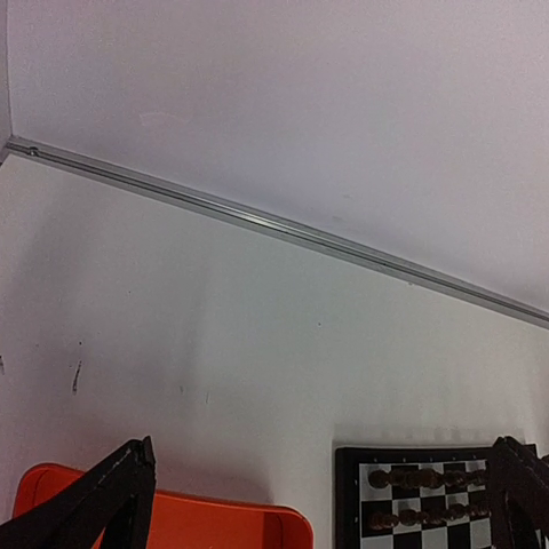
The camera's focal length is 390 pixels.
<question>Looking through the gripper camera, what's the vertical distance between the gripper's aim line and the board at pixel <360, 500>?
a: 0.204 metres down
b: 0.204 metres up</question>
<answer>a: 0.204 metres down</answer>
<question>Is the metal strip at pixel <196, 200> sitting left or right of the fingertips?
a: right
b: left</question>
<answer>b: left</answer>
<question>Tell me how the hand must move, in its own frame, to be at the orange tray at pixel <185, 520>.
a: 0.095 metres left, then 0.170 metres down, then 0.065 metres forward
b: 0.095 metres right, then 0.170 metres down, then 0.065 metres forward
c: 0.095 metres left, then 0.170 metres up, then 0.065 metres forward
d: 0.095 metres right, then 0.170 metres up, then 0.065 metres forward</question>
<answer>a: 0.095 metres left, then 0.170 metres down, then 0.065 metres forward</answer>
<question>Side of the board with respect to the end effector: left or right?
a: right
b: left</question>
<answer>a: right</answer>
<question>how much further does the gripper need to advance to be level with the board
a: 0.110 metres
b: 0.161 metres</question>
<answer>a: 0.110 metres</answer>
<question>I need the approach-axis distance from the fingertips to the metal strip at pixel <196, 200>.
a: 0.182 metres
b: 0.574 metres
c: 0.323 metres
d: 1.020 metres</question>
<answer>c: 0.323 metres</answer>
